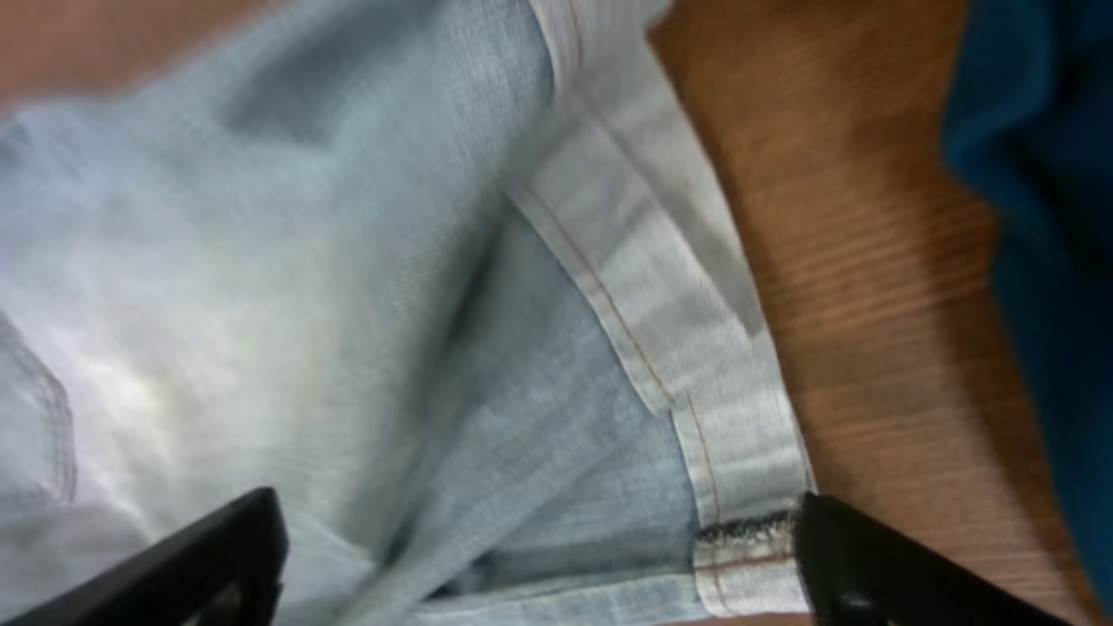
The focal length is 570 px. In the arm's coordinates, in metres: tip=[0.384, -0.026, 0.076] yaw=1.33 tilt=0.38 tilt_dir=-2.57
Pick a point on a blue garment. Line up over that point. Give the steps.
Blue garment: pixel (1030, 113)
Where the gripper would land: (628, 382)
Offset right in the picture ≈ 0.083 m
Offset up in the picture ≈ 0.071 m
Picture right, in the arm's axes = (cos(yaw), sin(yaw)) = (cos(1.33), sin(1.33)) = (0.238, 0.971)
Picture up, in the arm's axes = (-sin(yaw), cos(yaw)) = (-0.971, 0.238)
Move = offset right * picture right + offset up * picture up = 0.083 * (0.238, 0.971) + 0.071 * (-0.971, 0.238) = (-0.049, 0.097) m
New position = tip + move = (0.384, -0.026) + (-0.049, 0.097) = (0.335, 0.071) m
Distance to move = sqrt((-0.049)^2 + 0.097^2) = 0.109 m
Already lined up (within 0.02 m)? 0.109 >= 0.02, so no
